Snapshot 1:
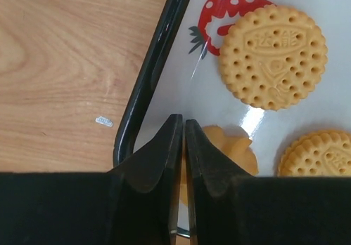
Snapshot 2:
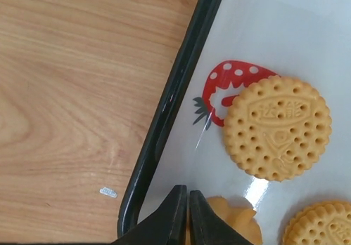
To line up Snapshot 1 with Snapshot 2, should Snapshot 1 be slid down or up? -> down
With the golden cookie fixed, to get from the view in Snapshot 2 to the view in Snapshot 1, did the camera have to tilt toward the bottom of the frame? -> yes
